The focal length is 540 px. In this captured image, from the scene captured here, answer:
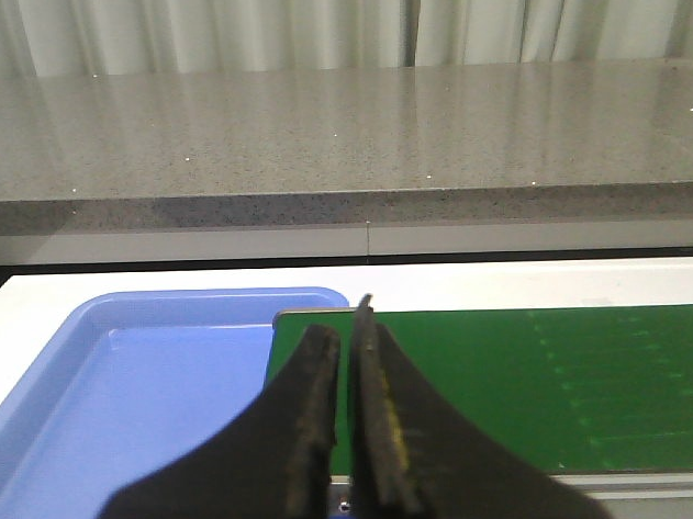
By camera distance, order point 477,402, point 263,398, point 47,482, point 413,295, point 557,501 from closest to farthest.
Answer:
point 557,501 < point 263,398 < point 477,402 < point 47,482 < point 413,295

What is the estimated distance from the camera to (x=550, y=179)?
1.946 feet

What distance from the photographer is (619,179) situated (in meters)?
0.583

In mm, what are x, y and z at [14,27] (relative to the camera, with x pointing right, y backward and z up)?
(-683, -1098, 478)

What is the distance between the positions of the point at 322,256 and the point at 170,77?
0.684 meters

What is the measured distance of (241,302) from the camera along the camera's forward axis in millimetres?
524

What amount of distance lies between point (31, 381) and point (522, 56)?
1.036m

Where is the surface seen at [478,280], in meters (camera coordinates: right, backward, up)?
(0.143, -0.588, -0.023)

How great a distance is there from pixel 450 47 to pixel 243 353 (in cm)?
87.7

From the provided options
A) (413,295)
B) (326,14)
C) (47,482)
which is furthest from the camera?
(326,14)

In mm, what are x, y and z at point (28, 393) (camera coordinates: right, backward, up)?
(-246, -425, -103)

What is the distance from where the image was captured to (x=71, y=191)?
1.973 feet

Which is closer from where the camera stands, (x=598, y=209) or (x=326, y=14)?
(x=598, y=209)

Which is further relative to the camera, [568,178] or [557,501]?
[568,178]

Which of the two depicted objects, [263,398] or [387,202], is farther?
[387,202]

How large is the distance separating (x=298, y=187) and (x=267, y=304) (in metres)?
0.145

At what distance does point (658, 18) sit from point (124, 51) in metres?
1.081

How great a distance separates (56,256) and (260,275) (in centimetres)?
23.8

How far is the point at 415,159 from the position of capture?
2.157ft

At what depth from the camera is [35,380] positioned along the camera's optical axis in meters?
0.437

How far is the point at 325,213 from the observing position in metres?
0.593

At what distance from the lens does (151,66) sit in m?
1.149

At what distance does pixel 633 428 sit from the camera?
32.7 centimetres
